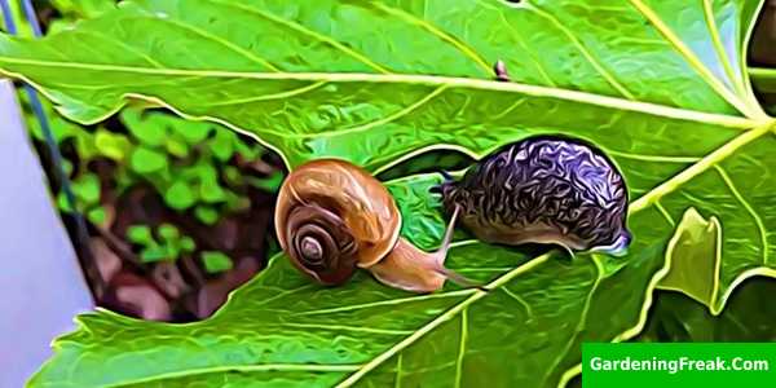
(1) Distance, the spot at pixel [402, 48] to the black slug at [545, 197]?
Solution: 0.034m
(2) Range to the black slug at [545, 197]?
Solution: 0.233m
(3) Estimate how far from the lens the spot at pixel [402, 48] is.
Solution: 0.241m
